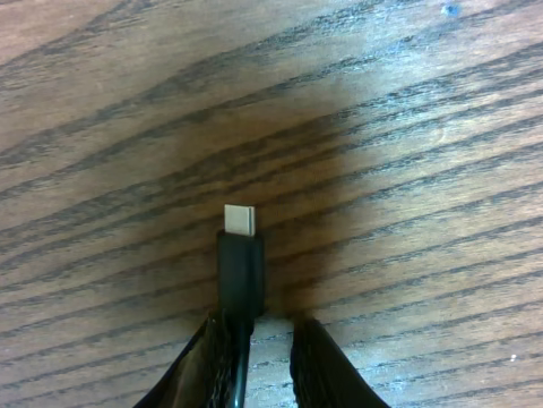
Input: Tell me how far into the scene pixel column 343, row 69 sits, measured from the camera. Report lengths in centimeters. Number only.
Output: 8.4
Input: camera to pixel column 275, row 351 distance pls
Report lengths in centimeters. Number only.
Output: 10.0
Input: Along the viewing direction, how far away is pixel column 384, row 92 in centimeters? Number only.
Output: 8.5
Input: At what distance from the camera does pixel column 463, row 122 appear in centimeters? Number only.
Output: 8.6
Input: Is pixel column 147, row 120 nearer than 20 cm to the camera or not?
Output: yes
